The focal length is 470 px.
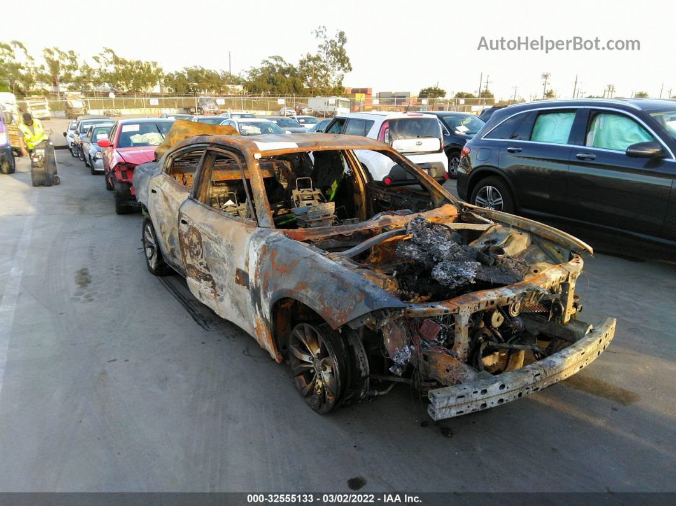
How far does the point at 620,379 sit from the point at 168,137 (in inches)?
287

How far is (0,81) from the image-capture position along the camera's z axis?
5769 centimetres

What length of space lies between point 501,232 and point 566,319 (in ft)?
2.88

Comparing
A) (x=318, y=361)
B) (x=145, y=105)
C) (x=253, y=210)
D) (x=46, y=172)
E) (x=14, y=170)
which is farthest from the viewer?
(x=145, y=105)

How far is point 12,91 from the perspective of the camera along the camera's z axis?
56.9 meters

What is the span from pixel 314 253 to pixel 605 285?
3.75 metres

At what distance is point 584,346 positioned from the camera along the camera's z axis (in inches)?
112

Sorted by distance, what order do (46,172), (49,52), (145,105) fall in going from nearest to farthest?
(46,172) → (145,105) → (49,52)

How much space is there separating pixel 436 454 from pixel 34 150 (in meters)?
13.9

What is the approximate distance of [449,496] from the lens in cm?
246

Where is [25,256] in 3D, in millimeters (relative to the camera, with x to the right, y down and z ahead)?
(-4426, 45, 6625)

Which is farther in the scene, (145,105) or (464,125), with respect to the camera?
(145,105)

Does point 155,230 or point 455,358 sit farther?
point 155,230

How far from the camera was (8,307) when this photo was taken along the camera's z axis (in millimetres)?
4902

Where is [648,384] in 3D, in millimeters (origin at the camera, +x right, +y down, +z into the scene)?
(2250, 955, 3389)

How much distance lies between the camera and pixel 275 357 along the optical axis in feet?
11.0

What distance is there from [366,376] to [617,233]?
167 inches

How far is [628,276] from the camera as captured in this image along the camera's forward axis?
5.37 metres

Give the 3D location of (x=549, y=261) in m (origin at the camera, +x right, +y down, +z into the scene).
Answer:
(1.60, 0.07, 3.53)

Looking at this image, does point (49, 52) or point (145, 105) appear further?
point (49, 52)

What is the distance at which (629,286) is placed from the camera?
5102 mm

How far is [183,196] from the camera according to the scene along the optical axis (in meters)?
4.51

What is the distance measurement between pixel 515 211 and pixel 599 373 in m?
3.53
